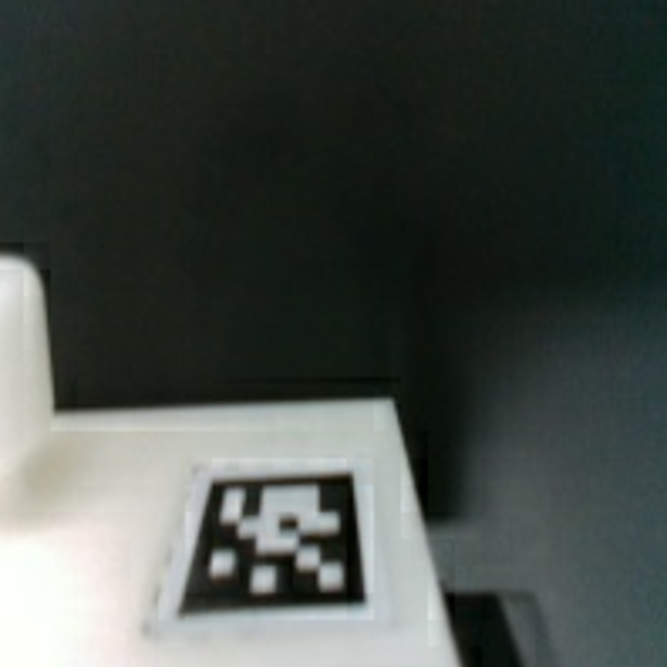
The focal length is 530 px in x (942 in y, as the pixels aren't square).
> distance from camera to point 554,32?
1: 12.8 centimeters
2: 8.4 centimeters
2
> How far off is point 362,378 from whoever took this picture?
1: 16.9 centimeters
2: 9.2 centimeters
3: 5.0 centimeters
2
> How far is point 250,577 from where the picture was taken?
1: 6.1 centimeters
2: 3.6 centimeters
3: 2.2 centimeters
4: 1.3 centimeters
1
> camera to point 318,405 distance pls
1: 9.2 centimeters
2: 19.3 centimeters
3: 85.9 centimeters
4: 40.7 centimeters
1
